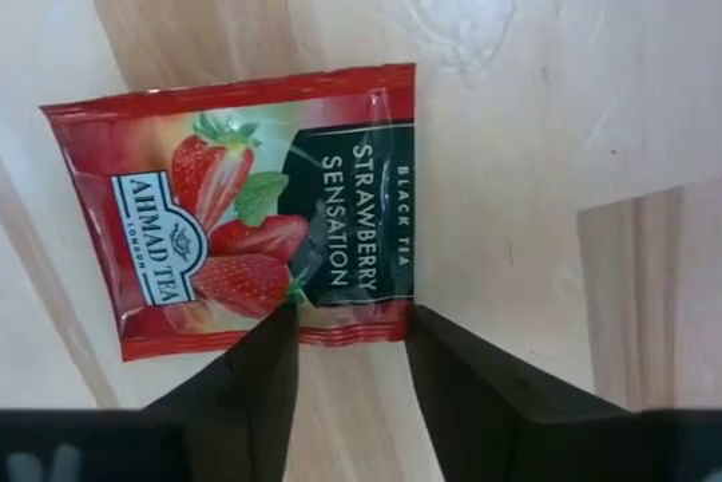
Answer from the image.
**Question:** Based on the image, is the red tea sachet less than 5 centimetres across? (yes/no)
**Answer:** No.

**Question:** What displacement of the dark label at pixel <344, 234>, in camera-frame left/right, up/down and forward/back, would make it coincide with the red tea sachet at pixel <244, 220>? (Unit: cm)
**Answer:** 1.9 centimetres to the left / 0.3 centimetres up / 0.1 centimetres back.

